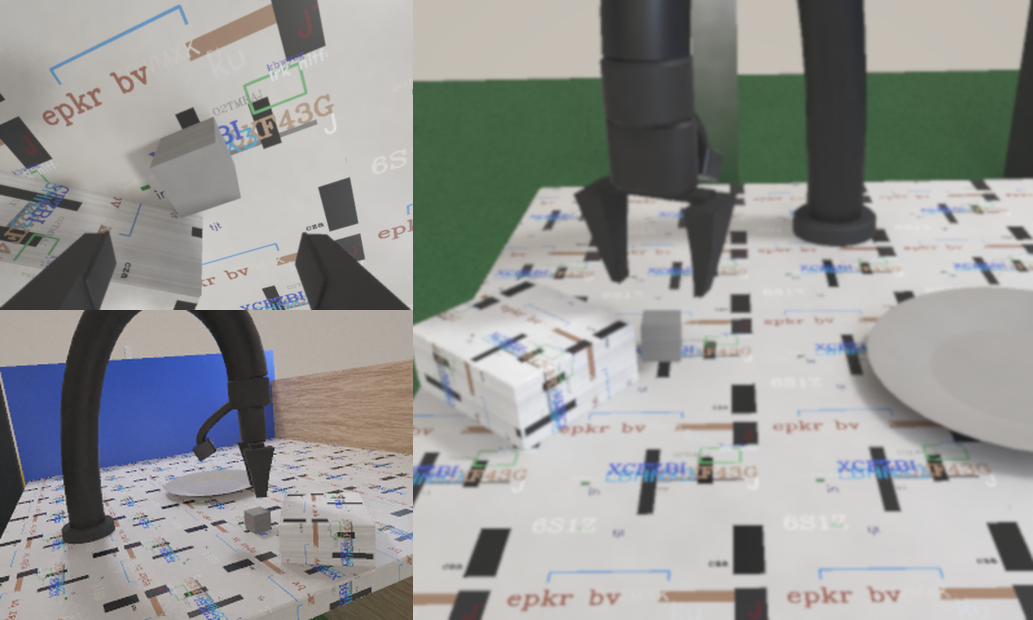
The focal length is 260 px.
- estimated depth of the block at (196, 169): 0.111 m.
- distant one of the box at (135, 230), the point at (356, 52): The box at (135, 230).
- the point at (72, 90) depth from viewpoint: 0.125 m.
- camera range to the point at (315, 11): 0.110 m.
